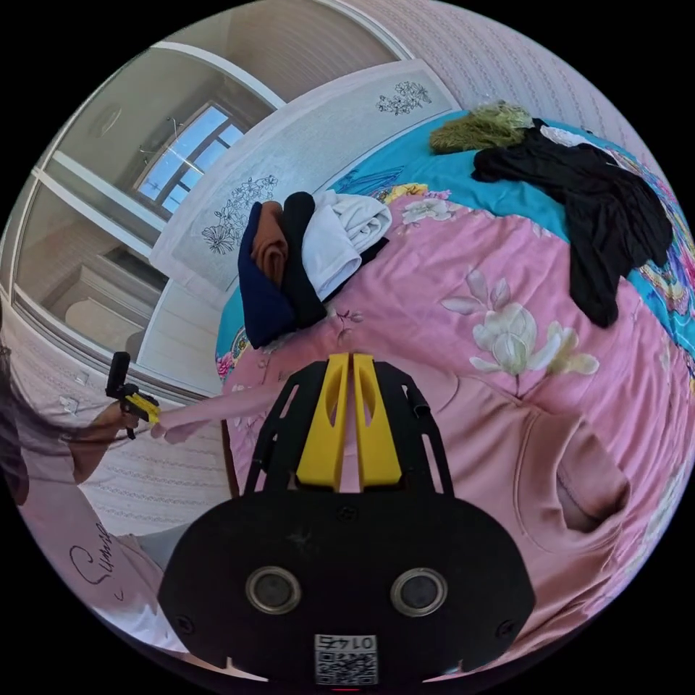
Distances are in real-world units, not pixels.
the spot at x=431, y=323–the spot at x=318, y=337 distance:
22.4 cm.
the spot at x=478, y=229 depth beyond the spot at x=489, y=297:
4.8 cm.
the spot at x=483, y=339 distance from lens:
22.2 cm.
the spot at x=431, y=323 distance from lens:
27.2 cm.
measured depth of the spot at x=380, y=185:
56.7 cm.
the spot at x=318, y=337 depth:
40.9 cm.
sensor-to-spot at x=459, y=375 distance:
22.9 cm.
